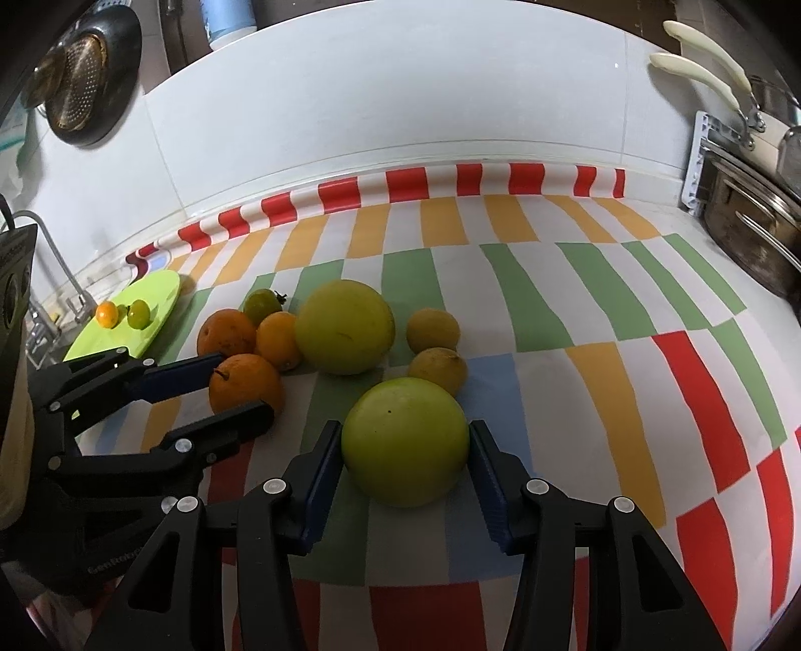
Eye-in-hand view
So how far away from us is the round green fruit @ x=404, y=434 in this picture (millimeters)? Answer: About 92 millimeters from the camera.
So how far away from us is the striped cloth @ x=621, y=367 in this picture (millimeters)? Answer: About 144 millimeters from the camera.
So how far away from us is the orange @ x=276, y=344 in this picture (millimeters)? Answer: About 157 millimeters from the camera.
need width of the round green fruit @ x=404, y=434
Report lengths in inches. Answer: It's about 1.7 inches across.
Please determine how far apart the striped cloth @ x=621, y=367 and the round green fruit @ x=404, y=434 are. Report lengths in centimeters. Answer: I get 13.4 centimeters.
